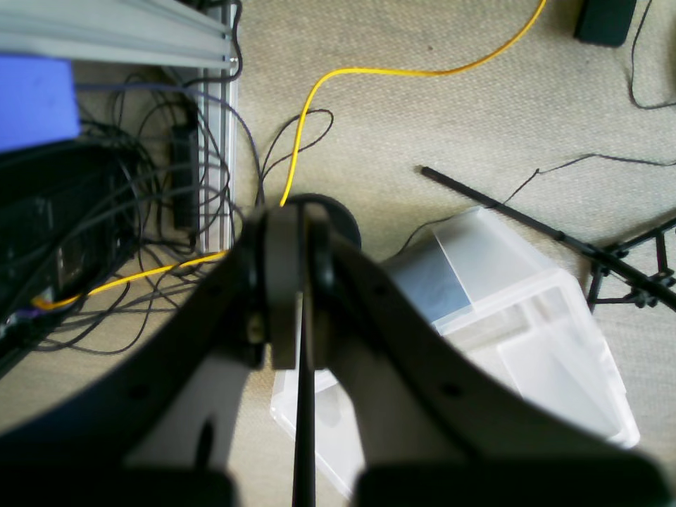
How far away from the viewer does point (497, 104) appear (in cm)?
72.9

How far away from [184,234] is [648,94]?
896 millimetres

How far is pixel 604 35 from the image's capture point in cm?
67.6

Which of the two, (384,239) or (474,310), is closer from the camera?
(474,310)

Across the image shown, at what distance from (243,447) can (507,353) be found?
72.2 cm

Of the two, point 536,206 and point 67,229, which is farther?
point 536,206

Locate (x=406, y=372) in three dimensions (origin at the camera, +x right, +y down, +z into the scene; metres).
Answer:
(0.011, 0.019, 0.063)

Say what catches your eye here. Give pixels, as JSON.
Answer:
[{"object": "clear plastic bin", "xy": [522, 324]}, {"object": "yellow cable", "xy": [351, 70]}]

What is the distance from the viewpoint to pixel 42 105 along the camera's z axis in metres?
0.177

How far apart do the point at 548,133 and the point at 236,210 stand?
60.5 centimetres

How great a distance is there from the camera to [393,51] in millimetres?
680

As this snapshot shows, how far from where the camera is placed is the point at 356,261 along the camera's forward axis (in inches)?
3.69

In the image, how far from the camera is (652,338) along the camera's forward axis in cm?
94.7

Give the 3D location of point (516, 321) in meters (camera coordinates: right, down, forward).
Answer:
(0.406, 0.157, 0.936)

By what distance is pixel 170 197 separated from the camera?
0.727 m

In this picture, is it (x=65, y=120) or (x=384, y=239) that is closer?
(x=65, y=120)

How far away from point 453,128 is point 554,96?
0.178 meters

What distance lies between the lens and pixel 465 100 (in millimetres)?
722
